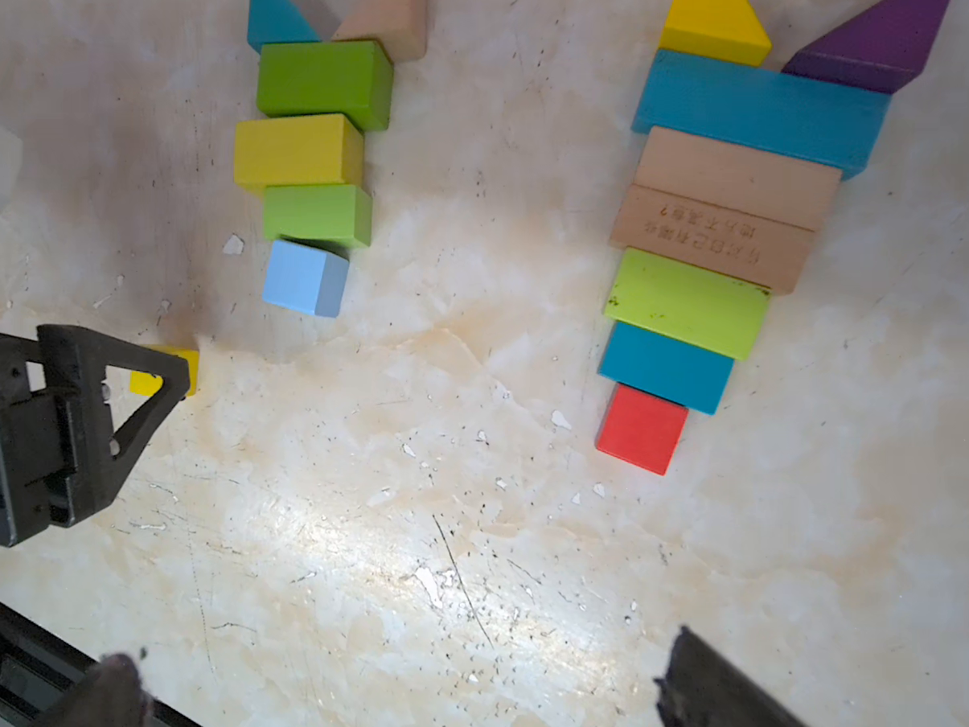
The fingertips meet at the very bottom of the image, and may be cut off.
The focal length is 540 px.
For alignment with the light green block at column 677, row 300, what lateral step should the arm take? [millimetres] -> 116 millimetres to the right
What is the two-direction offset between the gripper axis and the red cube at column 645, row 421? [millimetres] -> 104 millimetres to the right, 36 millimetres down
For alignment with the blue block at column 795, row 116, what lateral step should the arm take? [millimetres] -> 158 millimetres to the right
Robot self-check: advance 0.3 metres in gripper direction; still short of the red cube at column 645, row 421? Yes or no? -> no
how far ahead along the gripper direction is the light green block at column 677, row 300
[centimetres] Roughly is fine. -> 16 centimetres
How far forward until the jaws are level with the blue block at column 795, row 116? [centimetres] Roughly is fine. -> 18 centimetres
